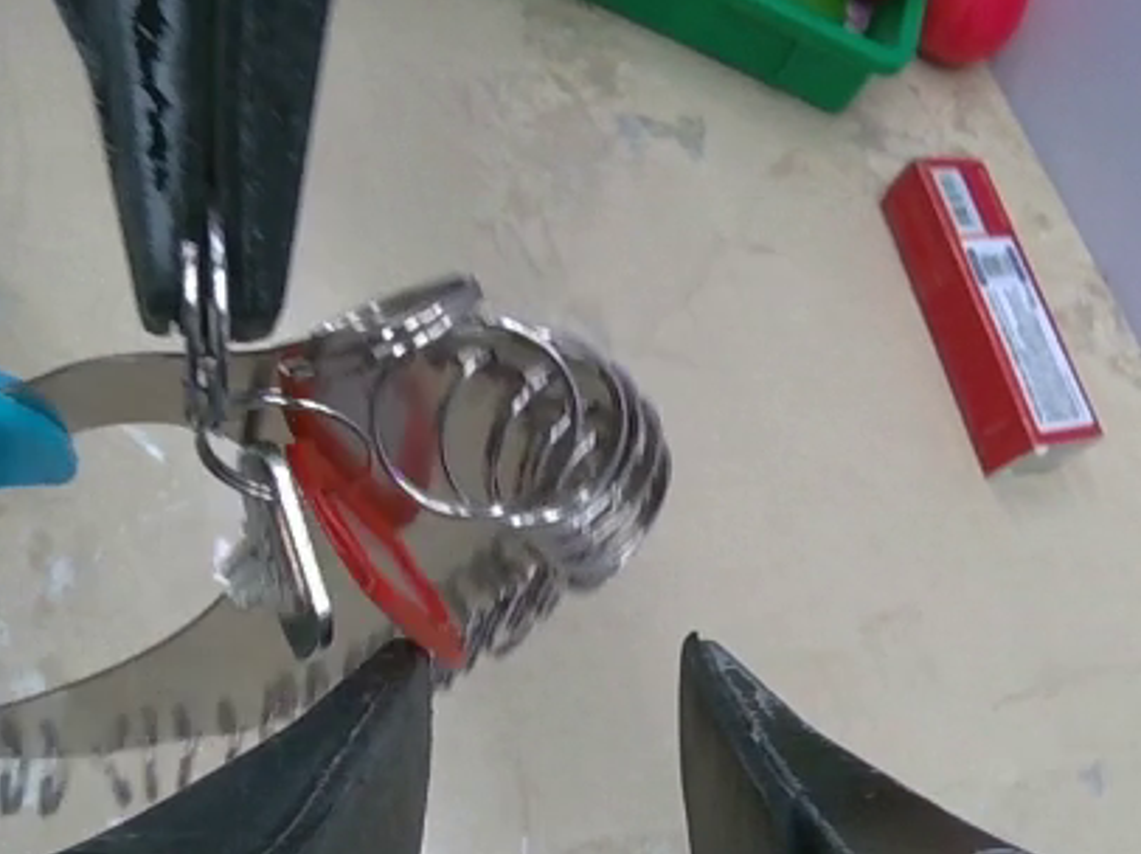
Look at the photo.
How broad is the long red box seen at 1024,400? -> 0.063 meters
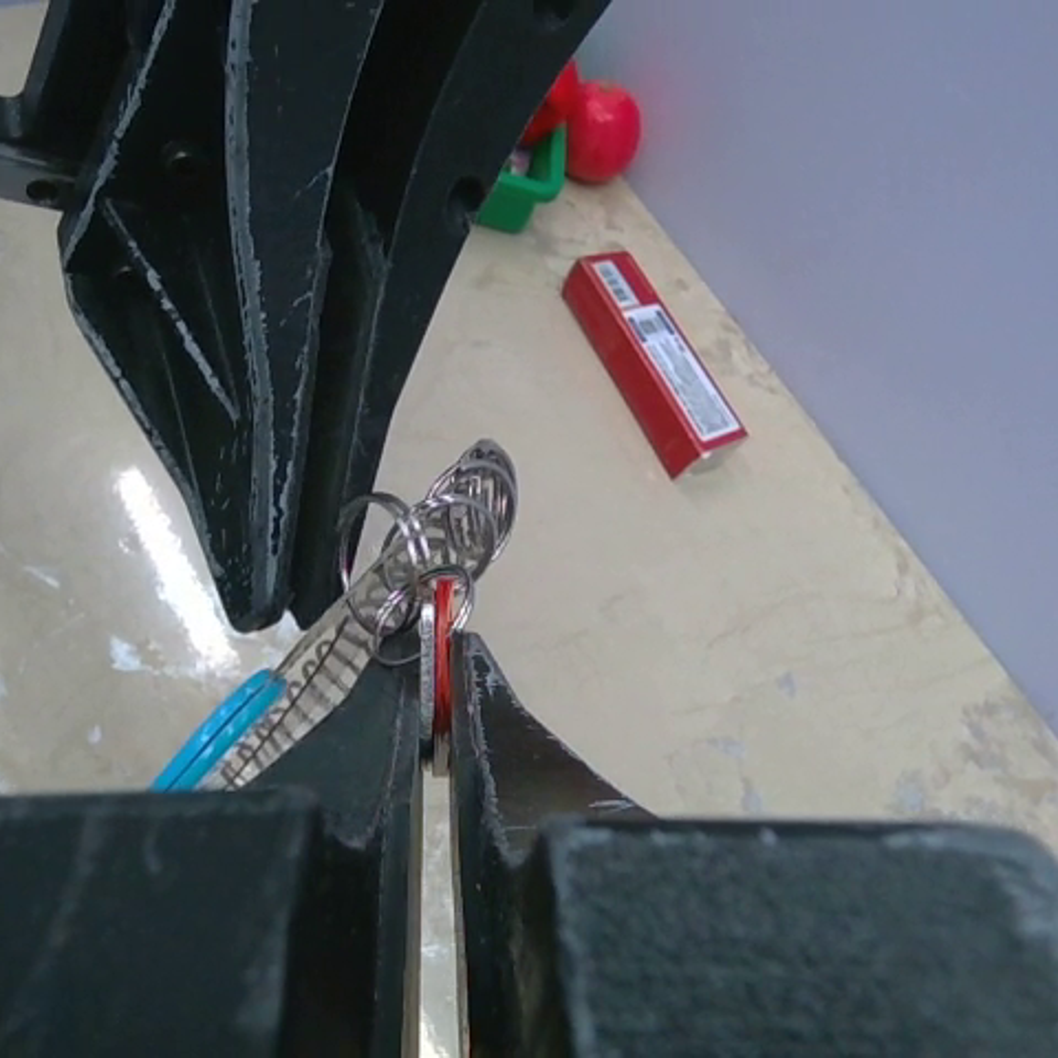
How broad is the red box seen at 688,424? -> 0.063 meters
